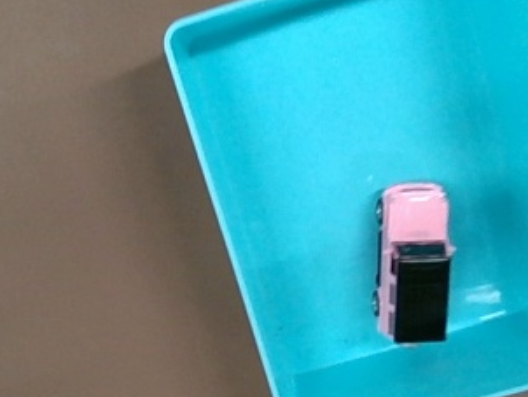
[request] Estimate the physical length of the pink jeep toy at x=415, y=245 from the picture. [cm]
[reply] 11.7 centimetres
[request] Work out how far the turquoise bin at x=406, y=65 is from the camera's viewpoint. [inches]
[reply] 19.7 inches
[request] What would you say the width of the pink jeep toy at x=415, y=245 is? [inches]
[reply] 2.1 inches
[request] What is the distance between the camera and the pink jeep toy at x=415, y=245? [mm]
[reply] 490 millimetres
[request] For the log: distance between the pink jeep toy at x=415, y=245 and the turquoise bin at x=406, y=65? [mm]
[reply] 133 millimetres
